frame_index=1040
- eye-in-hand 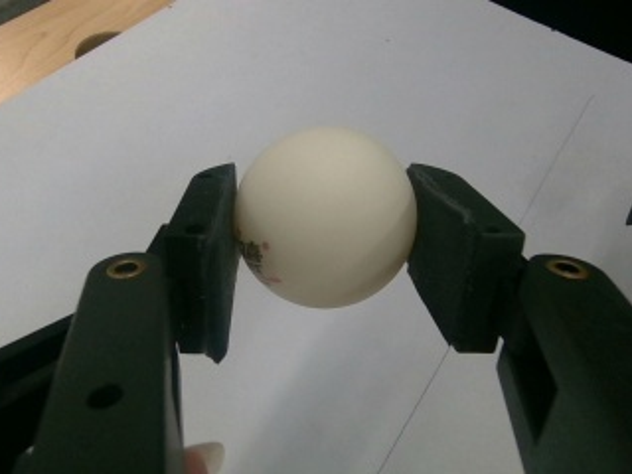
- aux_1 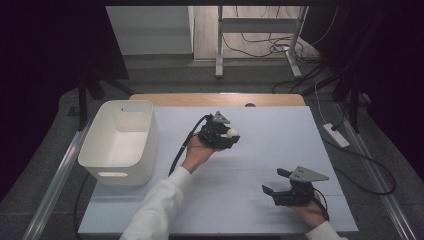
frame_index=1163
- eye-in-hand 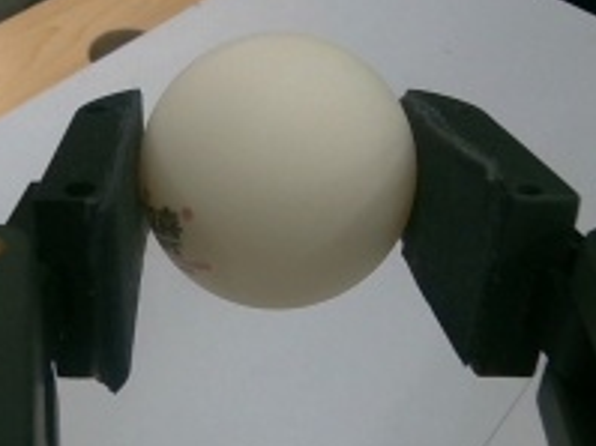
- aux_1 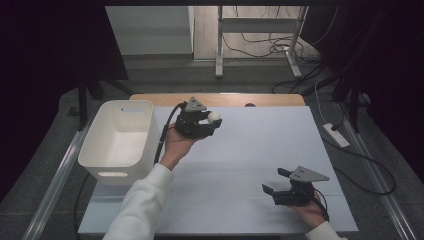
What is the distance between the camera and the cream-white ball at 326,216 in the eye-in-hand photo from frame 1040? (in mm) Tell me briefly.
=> Approximately 95 millimetres.
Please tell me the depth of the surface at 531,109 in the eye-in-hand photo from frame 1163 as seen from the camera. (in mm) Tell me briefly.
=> Around 415 millimetres.
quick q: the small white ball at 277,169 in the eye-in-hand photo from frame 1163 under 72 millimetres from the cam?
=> no
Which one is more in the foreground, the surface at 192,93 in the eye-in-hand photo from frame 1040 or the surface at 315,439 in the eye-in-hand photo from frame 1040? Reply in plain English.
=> Going with the surface at 315,439 in the eye-in-hand photo from frame 1040.
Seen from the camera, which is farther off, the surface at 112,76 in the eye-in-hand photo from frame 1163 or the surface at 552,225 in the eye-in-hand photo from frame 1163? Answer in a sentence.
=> It would be the surface at 112,76 in the eye-in-hand photo from frame 1163.
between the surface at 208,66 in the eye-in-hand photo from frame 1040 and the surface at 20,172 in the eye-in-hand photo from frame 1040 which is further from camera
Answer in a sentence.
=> I'd go with the surface at 208,66 in the eye-in-hand photo from frame 1040.
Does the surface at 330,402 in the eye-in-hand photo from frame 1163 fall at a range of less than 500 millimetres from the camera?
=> yes
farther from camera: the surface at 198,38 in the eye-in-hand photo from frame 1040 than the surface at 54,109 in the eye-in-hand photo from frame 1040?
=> yes
